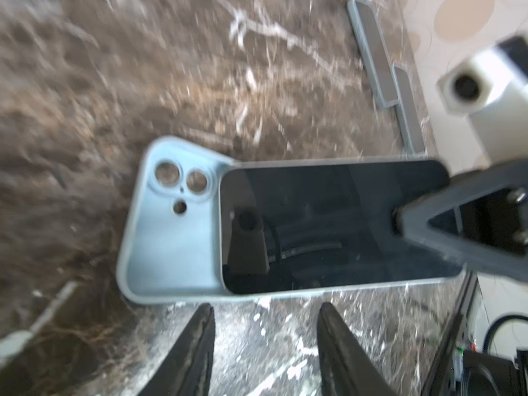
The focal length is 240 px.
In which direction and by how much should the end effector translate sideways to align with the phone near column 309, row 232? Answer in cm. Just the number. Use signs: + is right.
2.7
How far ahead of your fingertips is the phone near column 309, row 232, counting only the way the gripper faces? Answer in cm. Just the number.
5.1
